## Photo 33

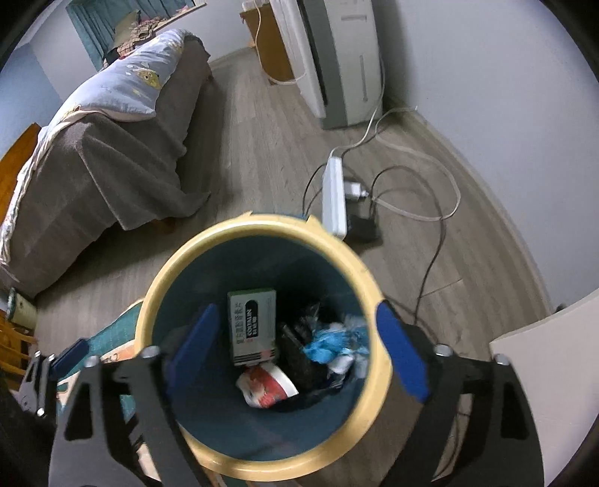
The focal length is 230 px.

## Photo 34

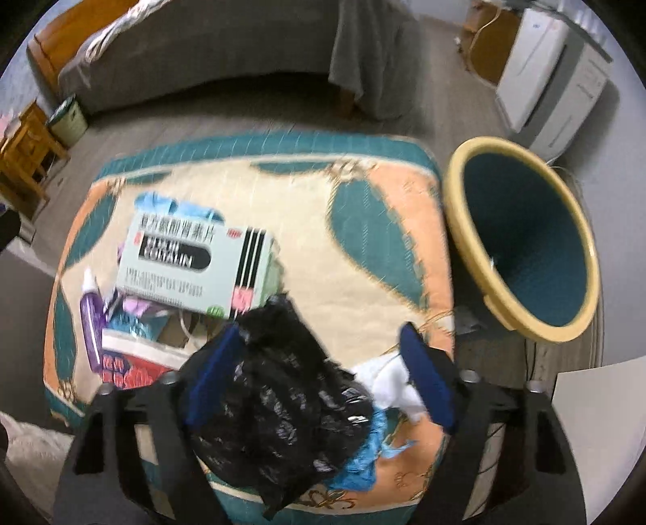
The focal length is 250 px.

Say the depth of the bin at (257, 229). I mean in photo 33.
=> Estimated at 0.231 metres.
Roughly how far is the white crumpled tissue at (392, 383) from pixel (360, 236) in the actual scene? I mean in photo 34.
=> Best guess: 0.124 metres.
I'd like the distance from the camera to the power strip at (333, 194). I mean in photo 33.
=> The camera is 0.486 metres from the power strip at (333, 194).
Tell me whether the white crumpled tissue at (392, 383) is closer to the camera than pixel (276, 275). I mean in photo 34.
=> Yes
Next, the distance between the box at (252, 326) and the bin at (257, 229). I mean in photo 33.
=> Roughly 0.171 metres.
